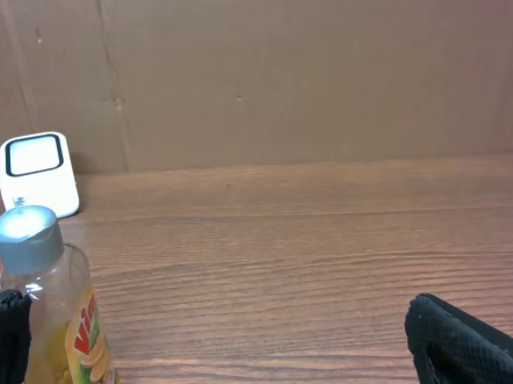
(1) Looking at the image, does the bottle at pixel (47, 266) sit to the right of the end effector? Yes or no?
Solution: No
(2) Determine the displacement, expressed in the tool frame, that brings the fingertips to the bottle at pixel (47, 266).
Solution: 9.1 cm left, then 5.0 cm down, then 8.0 cm forward
